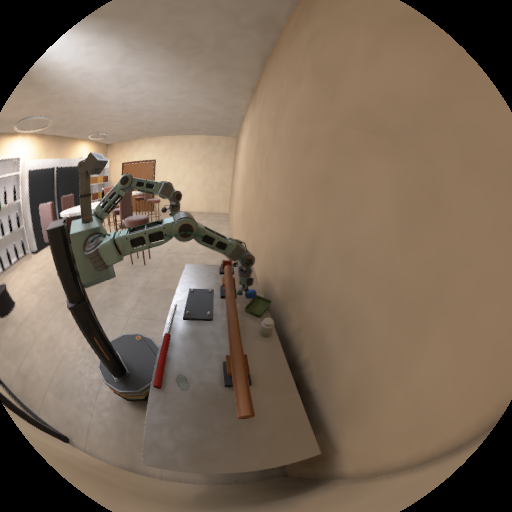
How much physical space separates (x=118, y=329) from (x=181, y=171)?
268.71 inches

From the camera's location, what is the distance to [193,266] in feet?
3.92

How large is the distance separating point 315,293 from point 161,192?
87.7cm

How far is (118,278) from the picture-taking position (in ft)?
7.02

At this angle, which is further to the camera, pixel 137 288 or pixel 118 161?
pixel 118 161

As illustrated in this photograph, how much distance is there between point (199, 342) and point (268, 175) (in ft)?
3.96

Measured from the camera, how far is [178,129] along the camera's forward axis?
4.86 m

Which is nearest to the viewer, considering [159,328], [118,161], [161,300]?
[159,328]

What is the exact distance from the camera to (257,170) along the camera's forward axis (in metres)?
1.70

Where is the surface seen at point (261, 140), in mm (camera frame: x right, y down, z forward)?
(57, -1189, 1555)

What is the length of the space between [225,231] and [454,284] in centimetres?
494.4

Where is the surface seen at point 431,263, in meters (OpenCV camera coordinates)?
(0.302, 0.013, 0.197)

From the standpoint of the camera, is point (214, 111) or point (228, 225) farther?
point (228, 225)

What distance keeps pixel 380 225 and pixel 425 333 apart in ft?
0.81

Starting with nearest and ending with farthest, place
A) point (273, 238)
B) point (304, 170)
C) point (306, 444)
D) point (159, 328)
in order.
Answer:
point (306, 444) → point (304, 170) → point (273, 238) → point (159, 328)

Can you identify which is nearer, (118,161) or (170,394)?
(170,394)

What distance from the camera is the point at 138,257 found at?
280.5cm

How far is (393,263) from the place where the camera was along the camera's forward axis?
0.29 metres

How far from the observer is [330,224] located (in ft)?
1.71

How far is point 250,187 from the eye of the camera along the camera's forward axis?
208.3 cm

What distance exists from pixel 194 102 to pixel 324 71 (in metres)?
4.04

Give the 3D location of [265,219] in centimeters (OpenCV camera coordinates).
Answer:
(7.2, -27.7, 132.5)

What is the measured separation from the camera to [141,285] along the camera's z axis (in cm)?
212.4
